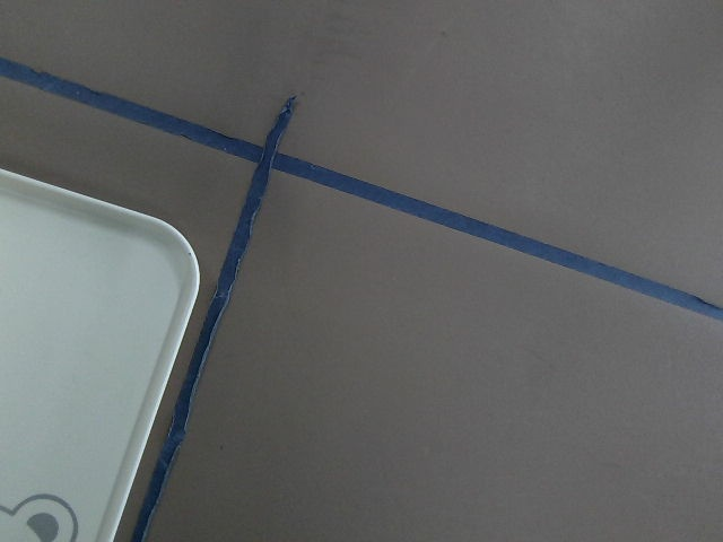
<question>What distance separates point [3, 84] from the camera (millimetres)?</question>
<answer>287 mm</answer>
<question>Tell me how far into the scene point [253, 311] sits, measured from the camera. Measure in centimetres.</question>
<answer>30.1 cm</answer>
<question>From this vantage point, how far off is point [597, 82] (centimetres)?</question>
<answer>34.1 cm</answer>
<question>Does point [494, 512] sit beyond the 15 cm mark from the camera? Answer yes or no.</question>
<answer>Yes</answer>
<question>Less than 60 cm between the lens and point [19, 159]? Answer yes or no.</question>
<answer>Yes</answer>
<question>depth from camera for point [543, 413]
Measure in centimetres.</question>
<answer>32.4 cm</answer>
